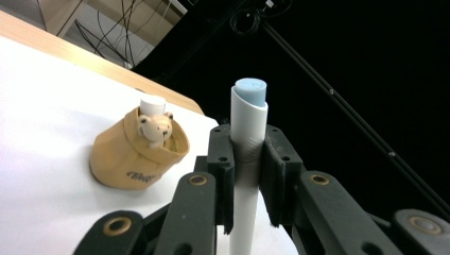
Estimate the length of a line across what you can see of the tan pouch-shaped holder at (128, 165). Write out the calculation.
True size ≈ 7.5 cm
Edge pixels: (116, 123), (157, 178)
Apparent size = √((157 − 116)² + (178 − 123)²) = 69 px
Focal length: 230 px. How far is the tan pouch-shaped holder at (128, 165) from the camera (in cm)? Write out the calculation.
Distance from the camera = focal length × true size ÷ apparent size = 230 × 7.5 ÷ 69 = 25.0 cm
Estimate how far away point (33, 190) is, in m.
0.189
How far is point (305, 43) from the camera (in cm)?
117.8
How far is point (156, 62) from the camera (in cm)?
144.3
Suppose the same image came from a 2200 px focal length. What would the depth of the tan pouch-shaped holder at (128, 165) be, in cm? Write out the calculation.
Distance from the camera = focal length × true size ÷ apparent size = 2200 × 7.5 ÷ 69 = 239.1 cm
